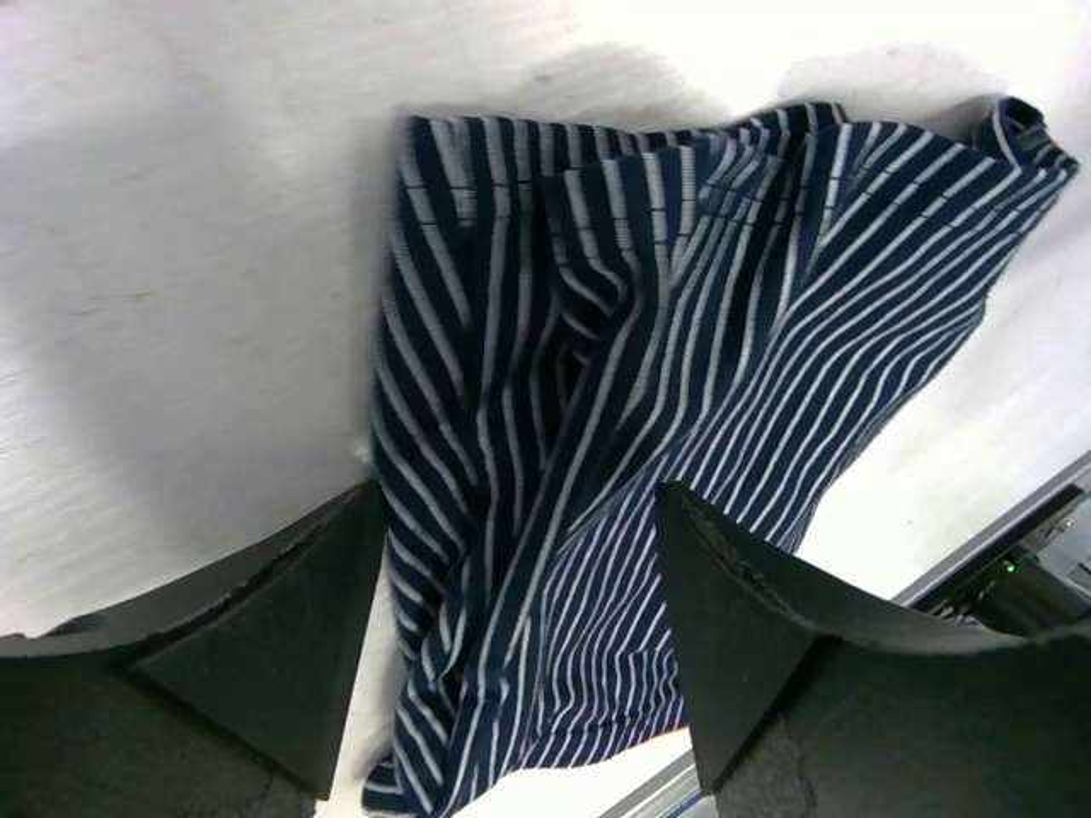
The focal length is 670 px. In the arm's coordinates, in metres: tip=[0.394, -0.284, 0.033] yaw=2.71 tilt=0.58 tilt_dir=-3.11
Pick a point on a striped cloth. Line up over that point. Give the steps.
Striped cloth: pixel (623, 314)
Where the gripper would land: (503, 472)
Gap right in the picture ~ 0.020 m
Gap up in the picture ~ 0.042 m
Picture right, in the arm's axes = (cos(yaw), sin(yaw)) = (cos(2.71), sin(2.71)) = (-0.908, 0.418)
Picture up, in the arm's axes = (-sin(yaw), cos(yaw)) = (-0.418, -0.908)
Move = gap right * picture right + gap up * picture up = 0.020 * (-0.908, 0.418) + 0.042 * (-0.418, -0.908) = (-0.036, -0.030) m
New position = tip + move = (0.394, -0.284) + (-0.036, -0.030) = (0.358, -0.314) m
Distance to move = sqrt((-0.036)**2 + (-0.030)**2) = 0.047 m
Lined up to begin with (within 0.02 m)? 0.047 >= 0.02, so no
